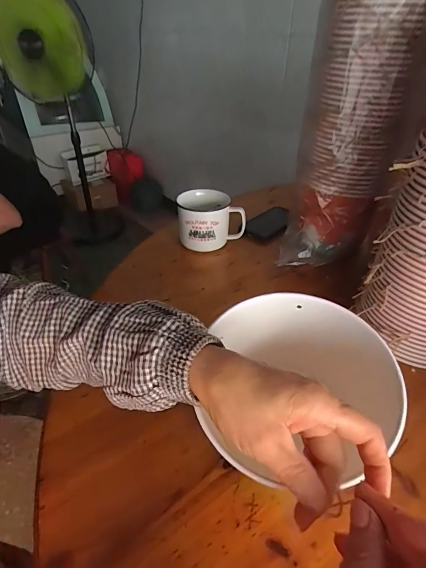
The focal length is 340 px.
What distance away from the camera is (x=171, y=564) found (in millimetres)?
286

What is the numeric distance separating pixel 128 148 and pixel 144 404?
8.525 feet

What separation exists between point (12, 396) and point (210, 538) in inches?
45.94

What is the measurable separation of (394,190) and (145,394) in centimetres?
39.0

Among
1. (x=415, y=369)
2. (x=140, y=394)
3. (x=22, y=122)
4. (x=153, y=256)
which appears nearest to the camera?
(x=140, y=394)

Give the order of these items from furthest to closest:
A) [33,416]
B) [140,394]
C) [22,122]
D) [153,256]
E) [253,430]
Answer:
[22,122] → [33,416] → [153,256] → [140,394] → [253,430]

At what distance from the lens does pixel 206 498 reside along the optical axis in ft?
1.073

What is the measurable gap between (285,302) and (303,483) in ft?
0.524

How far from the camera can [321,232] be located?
69.0cm

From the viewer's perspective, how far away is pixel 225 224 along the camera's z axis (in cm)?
67.7

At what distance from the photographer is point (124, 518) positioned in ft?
1.030

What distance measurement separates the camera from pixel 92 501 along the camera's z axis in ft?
1.061

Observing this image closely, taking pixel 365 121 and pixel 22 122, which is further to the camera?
pixel 22 122

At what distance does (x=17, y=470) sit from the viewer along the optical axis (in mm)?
1052

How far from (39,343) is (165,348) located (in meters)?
0.121

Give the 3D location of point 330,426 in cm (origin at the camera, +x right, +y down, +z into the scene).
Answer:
(7.1, 8.6, 20.1)

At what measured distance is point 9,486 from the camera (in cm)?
99.6

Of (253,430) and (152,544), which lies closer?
(253,430)

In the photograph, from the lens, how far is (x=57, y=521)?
30.7cm

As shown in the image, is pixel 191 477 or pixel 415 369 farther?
pixel 415 369

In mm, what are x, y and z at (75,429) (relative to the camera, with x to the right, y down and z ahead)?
(-156, 167, 381)

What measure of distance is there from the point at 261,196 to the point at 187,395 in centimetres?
85.5

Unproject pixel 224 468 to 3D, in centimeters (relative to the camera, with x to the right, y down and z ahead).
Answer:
(1.2, 19.5, 35.1)
